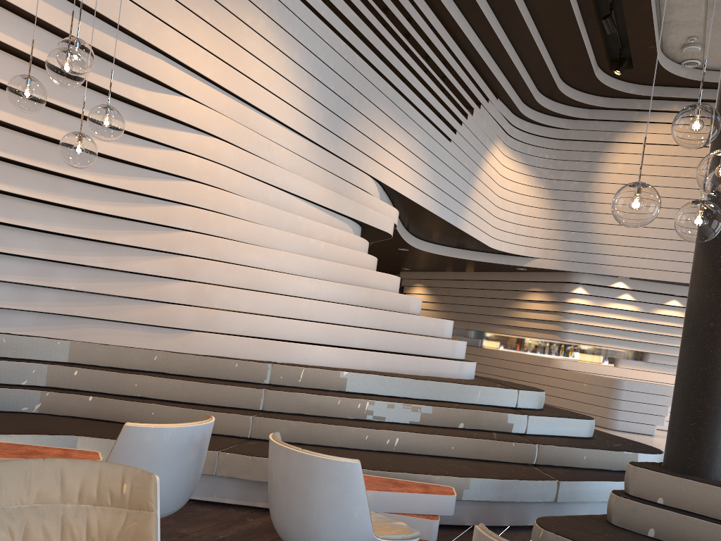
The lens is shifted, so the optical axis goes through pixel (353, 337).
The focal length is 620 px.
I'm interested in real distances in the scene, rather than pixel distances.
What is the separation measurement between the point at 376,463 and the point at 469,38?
21.3 feet

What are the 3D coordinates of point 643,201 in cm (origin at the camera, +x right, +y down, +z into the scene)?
(104, -49, 223)

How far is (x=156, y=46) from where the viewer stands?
3.99m

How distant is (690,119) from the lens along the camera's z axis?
7.61 ft

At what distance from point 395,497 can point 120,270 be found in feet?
8.86

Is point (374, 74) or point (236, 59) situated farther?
point (374, 74)

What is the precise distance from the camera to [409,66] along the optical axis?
724 cm

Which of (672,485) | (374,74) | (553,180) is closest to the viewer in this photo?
(672,485)

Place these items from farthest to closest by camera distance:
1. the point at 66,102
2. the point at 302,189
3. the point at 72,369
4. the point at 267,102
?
the point at 302,189 → the point at 267,102 → the point at 72,369 → the point at 66,102

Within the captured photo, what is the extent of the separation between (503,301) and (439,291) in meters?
2.06

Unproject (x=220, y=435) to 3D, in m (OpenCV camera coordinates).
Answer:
(-0.95, 0.70, 4.42)

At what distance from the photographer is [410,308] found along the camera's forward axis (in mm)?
5844

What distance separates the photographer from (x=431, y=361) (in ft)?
18.0

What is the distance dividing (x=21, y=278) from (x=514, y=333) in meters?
10.3

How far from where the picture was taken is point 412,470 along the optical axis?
13.7 feet

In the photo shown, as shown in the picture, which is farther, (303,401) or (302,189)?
(302,189)

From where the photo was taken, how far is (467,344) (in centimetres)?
1412

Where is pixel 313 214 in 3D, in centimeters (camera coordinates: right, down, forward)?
(-37, -115, 578)

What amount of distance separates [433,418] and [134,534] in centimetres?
330

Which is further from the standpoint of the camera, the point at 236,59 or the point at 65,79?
the point at 236,59

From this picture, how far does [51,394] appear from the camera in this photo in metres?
4.31

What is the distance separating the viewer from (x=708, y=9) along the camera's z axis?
27.7ft

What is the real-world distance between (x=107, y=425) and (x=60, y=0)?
2.60 m
